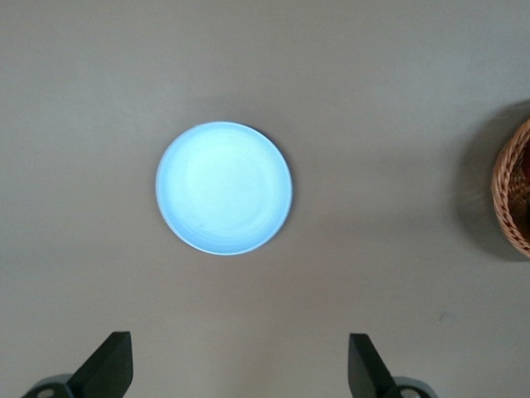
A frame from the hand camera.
**In image terms, is the blue plate at (222, 188) left of the end effector? Write 1 for yes and 0 for no.**
1

**how far ahead along the gripper direction is the blue plate at (222, 188)
(Unit: centimetres) Answer in a sentence.**
Looking down the gripper's axis, the fingertips are behind the blue plate at (222, 188) by 40.6 cm.

**How far do you have to raise or lower the gripper, in its own frame, to point straight at the blue plate at (222, 188)? (Unit: centimetres) Answer in a sentence.**
The vertical component of the blue plate at (222, 188)'s offset from the gripper axis, in the wrist image, is 6.9 cm up.

